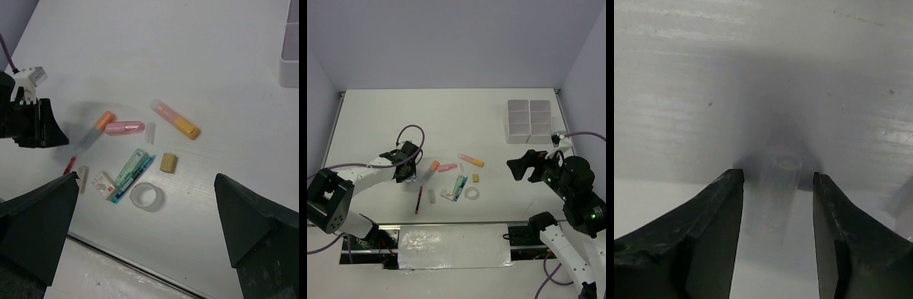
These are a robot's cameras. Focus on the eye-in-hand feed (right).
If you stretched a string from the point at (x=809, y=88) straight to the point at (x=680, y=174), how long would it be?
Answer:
6.1cm
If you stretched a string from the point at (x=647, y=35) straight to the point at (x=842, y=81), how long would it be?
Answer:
6.7cm
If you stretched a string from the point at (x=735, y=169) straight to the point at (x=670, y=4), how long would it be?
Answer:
6.2cm
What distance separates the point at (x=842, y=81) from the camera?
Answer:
13.0cm
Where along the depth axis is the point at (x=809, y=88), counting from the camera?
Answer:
13.2cm
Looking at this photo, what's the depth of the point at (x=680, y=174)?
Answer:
15.2cm
